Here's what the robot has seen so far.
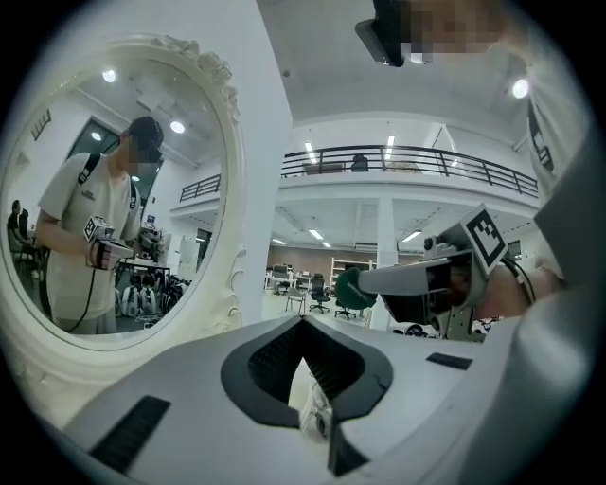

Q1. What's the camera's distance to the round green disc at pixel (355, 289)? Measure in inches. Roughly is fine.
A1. 6

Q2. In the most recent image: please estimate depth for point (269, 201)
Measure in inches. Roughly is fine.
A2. 23

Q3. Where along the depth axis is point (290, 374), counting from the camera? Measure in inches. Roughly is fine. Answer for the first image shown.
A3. 3

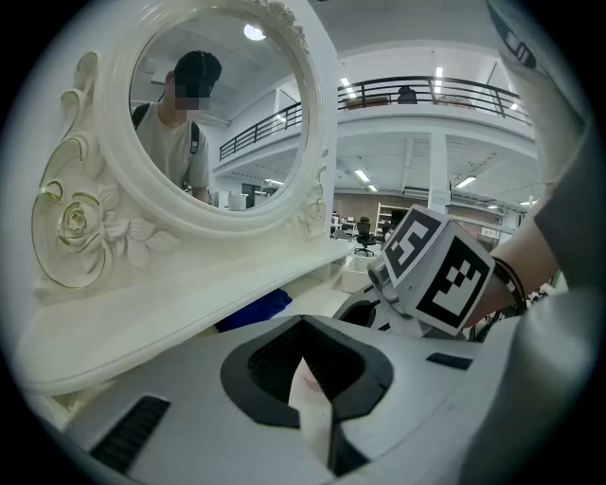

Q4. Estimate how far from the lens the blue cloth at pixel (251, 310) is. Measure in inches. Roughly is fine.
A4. 9

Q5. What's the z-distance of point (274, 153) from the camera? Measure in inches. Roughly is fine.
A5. 126

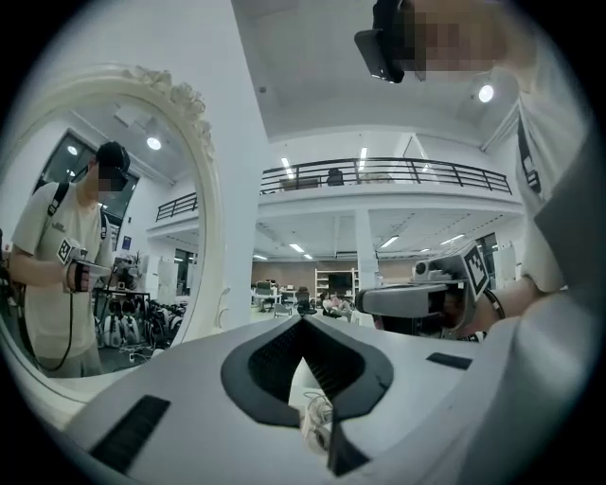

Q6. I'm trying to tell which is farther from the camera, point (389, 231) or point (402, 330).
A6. point (389, 231)

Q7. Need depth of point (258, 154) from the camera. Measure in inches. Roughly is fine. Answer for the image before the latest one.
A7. 139

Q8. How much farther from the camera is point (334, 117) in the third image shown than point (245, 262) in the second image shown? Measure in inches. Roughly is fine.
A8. 108

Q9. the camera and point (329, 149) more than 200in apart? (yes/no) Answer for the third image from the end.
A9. No

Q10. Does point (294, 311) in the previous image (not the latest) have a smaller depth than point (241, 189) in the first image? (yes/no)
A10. Yes

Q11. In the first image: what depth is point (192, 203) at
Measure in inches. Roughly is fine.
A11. 155

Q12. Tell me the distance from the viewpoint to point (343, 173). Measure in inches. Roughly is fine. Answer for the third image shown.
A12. 116

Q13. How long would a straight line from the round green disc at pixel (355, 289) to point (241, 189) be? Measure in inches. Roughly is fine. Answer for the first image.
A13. 15

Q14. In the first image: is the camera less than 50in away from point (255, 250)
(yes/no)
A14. Yes

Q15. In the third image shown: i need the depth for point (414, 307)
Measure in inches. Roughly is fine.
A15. 5

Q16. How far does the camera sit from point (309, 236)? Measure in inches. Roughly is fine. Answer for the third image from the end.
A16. 199

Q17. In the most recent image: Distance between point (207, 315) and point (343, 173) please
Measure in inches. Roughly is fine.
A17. 131

